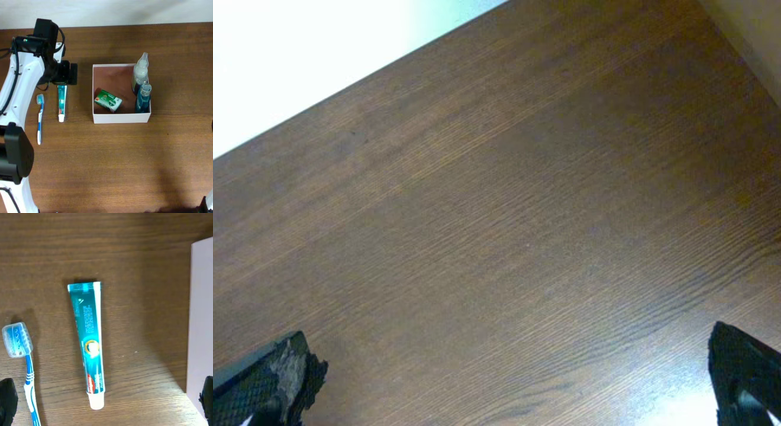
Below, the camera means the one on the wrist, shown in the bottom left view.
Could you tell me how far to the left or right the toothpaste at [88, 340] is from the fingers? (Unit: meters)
left 0.024 meters
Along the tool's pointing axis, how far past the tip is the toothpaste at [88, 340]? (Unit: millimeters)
about 106 millimeters
